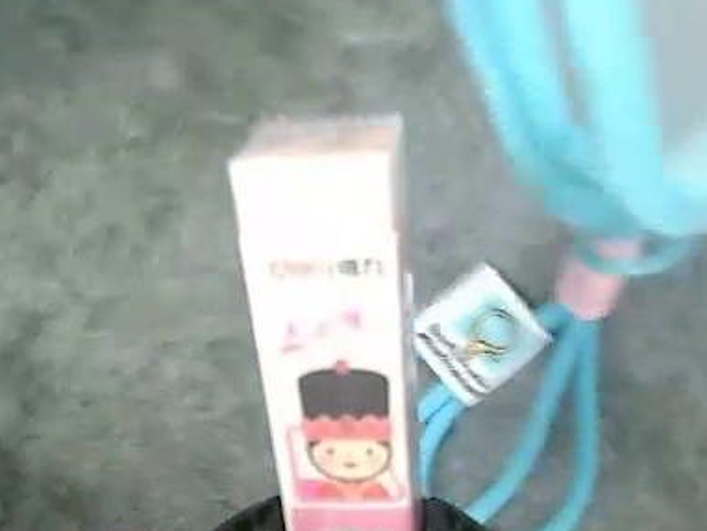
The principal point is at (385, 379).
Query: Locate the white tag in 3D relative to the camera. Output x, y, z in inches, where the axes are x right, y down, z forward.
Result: [1.0, -0.5, 8.7]
